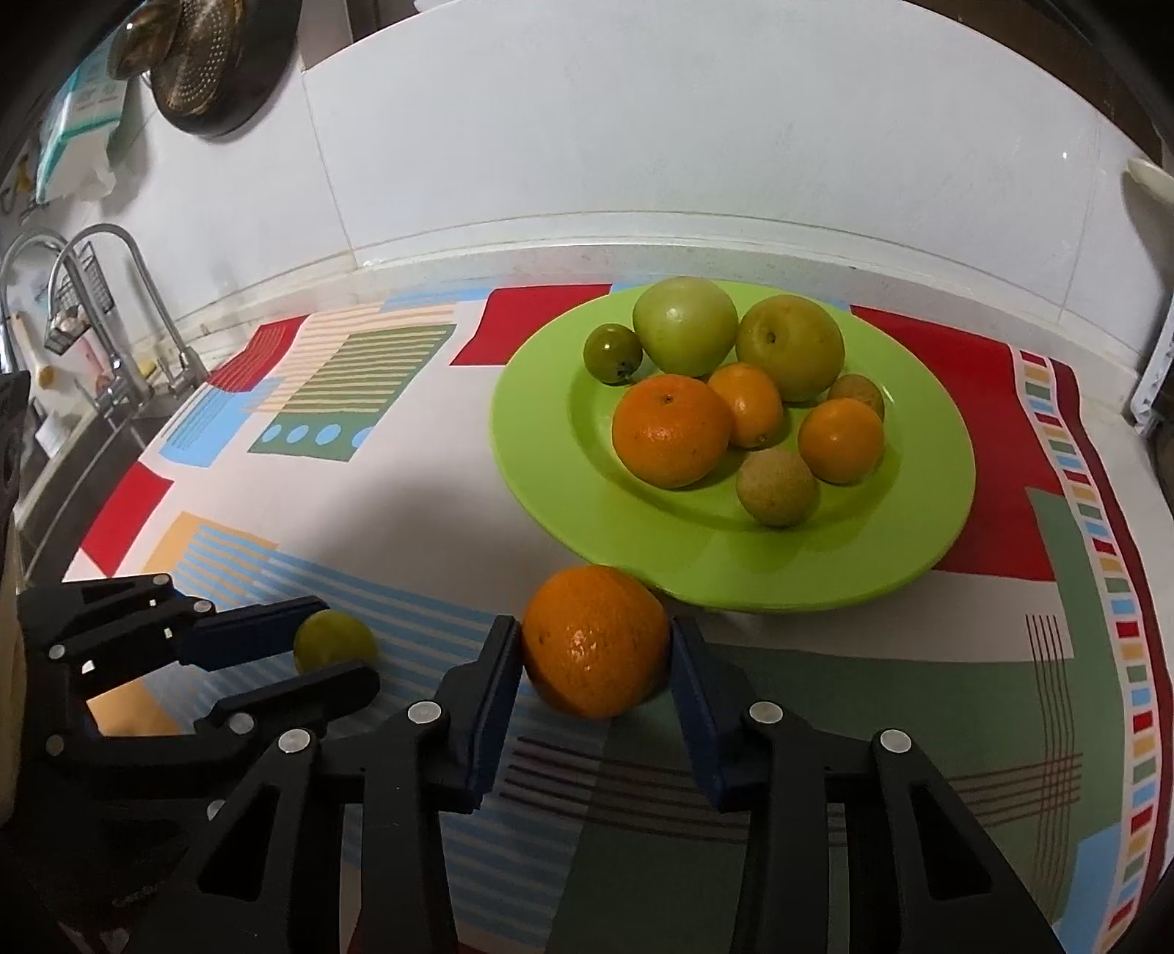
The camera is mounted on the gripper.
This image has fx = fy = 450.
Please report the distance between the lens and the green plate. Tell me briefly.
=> Estimated at 13.3 cm.
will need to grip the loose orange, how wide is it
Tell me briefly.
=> Around 3.6 cm, I'd say.
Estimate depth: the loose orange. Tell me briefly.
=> I'd estimate 10.0 cm.
